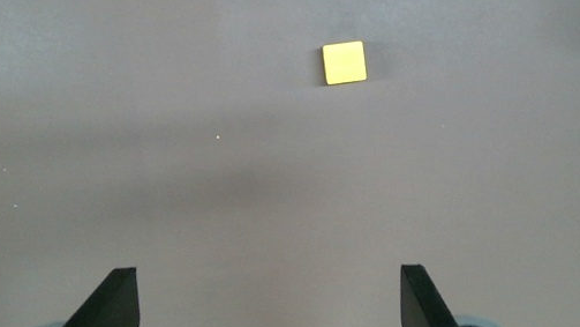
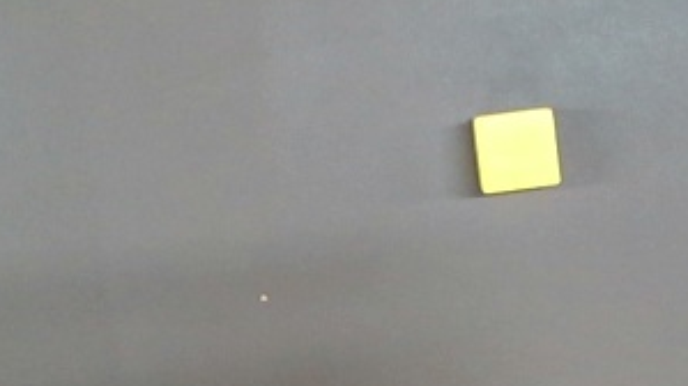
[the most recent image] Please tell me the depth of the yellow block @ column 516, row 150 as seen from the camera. ~57.0 centimetres
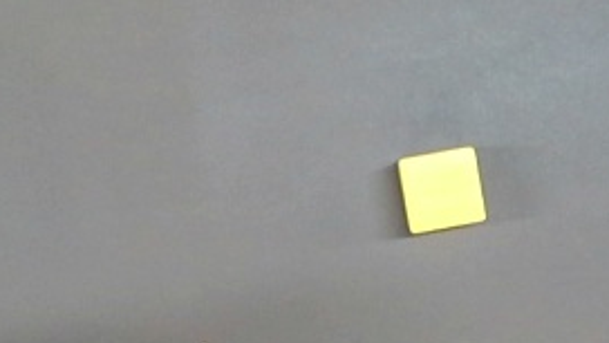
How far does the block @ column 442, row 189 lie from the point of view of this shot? ~57.0 centimetres
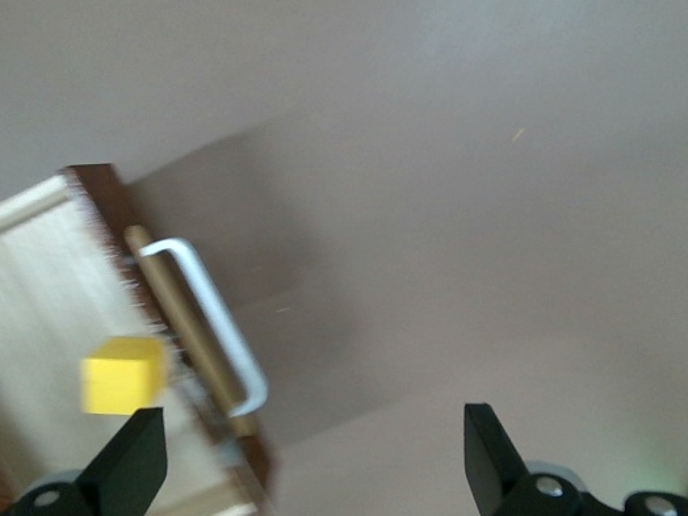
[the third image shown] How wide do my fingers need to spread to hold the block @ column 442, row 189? ~5.1 centimetres
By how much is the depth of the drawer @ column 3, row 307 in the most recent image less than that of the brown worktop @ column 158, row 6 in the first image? 14.3 centimetres
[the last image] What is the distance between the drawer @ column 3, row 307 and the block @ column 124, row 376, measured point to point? ~14.0 centimetres
